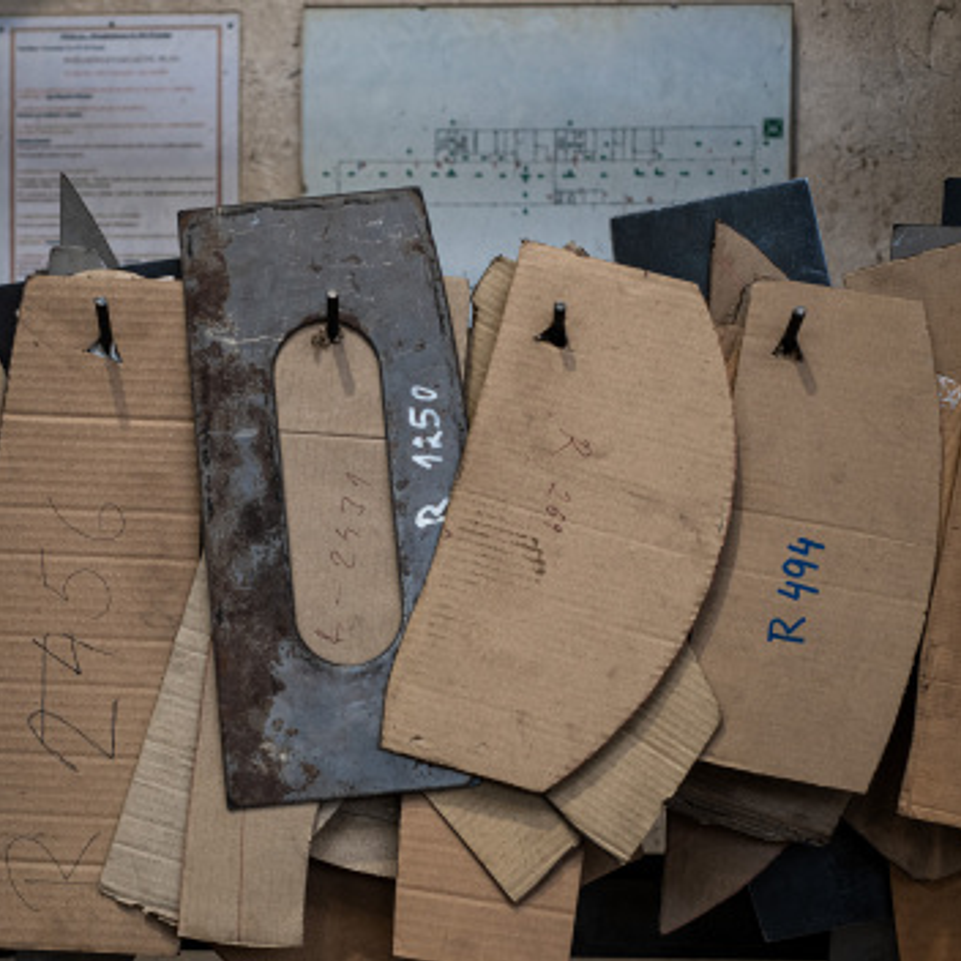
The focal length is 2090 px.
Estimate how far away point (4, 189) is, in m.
2.019
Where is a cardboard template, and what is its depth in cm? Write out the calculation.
Location: (77, 604)
Edge pixels: (45, 948), (110, 282)
Size in the image = sqrt((110 - 45)^2 + (948 - 282)^2) = 669 px
Real size: about 38.1 cm
Depth = focal length * real size / size in the image = 2090 * 38.1 / 669 = 119.0 cm
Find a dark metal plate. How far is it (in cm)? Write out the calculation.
Location: (247, 484)
Edge pixels: (301, 795), (318, 200)
Size in the image = sqrt((318 - 301)^2 + (795 - 200)^2) = 595 px
Real size: about 33.7 cm
Depth = focal length * real size / size in the image = 2090 * 33.7 / 595 = 118.4 cm
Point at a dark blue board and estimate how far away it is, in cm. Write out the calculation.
Location: (743, 217)
Edge pixels: (615, 241), (817, 227)
Size in the image = sqrt((817 - 615)^2 + (241 - 227)^2) = 202 px
Real size: about 12.2 cm
Depth = focal length * real size / size in the image = 2090 * 12.2 / 202 = 126.2 cm
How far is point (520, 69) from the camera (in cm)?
197.8
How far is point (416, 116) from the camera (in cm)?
198.5
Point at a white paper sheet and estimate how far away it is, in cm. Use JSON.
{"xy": [110, 129], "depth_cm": 200.2}
